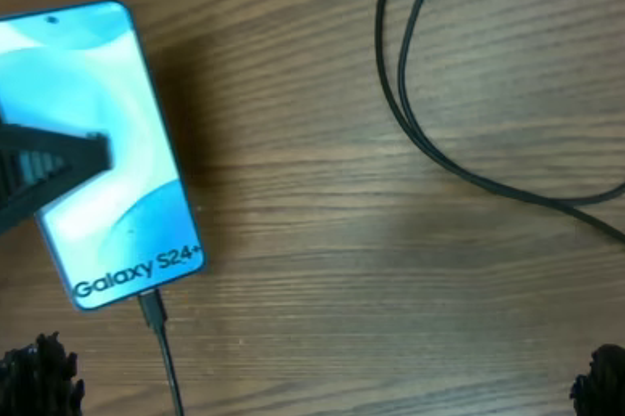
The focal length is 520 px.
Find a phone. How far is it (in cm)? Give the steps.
Location: (58, 58)
Endpoints: (42, 12), (145, 287)
Size in the image = √((145 - 42)² + (287 - 12)²) = 294 px
True size ≈ 15.3 cm
Depth = focal length × true size / size in the image = 520 × 15.3 / 294 = 27.1 cm
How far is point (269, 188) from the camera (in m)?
0.363
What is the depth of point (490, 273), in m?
0.337
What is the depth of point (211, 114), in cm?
36.9
